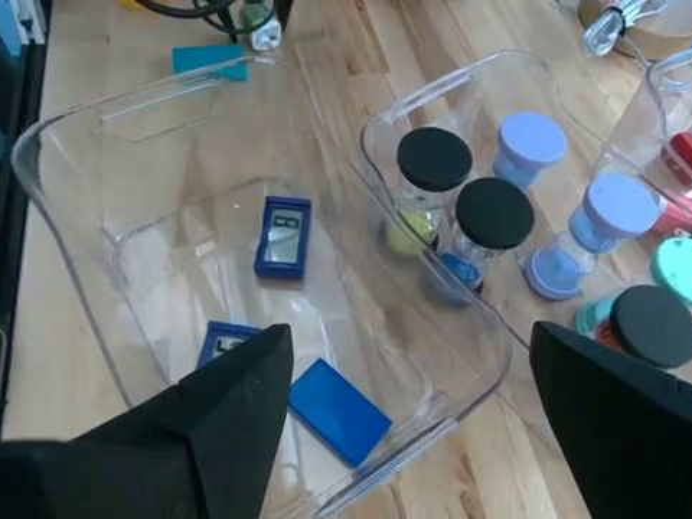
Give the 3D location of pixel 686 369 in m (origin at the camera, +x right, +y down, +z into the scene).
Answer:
(0.254, 0.082, 0.330)

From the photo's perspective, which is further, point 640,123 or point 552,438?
point 640,123

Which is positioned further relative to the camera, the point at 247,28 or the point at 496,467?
the point at 247,28

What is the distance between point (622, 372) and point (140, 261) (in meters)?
0.335

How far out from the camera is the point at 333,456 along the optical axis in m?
0.286

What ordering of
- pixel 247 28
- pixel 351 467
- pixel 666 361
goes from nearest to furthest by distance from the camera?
pixel 666 361 < pixel 351 467 < pixel 247 28

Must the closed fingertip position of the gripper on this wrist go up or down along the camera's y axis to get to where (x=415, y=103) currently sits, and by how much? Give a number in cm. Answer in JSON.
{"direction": "up", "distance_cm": 12.3}

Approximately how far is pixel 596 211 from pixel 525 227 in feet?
0.168

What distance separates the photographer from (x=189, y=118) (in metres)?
0.350

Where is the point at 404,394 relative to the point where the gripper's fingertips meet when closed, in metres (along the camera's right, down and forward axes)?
(0.022, 0.071, 0.202)

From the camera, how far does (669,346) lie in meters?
0.227

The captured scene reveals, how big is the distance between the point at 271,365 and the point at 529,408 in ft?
0.897

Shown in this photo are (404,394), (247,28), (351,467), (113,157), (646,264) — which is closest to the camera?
(351,467)

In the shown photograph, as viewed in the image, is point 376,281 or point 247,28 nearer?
point 376,281

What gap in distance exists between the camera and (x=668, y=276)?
251 millimetres

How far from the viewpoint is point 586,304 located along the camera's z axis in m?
0.346

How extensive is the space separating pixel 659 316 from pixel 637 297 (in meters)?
0.014

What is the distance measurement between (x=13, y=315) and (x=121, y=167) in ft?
0.406

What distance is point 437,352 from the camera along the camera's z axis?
326 mm

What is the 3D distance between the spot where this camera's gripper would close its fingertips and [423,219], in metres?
0.201

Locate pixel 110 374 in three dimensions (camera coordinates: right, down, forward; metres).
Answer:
(-0.150, 0.073, 0.307)

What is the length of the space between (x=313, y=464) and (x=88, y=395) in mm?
147

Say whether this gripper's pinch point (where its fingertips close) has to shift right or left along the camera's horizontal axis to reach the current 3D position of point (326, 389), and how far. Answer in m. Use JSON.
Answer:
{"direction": "left", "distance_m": 0.029}

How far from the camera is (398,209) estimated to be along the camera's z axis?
0.302 m

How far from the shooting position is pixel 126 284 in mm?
338

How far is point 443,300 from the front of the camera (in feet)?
1.143

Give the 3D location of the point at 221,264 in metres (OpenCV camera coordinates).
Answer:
(-0.091, 0.004, 0.350)
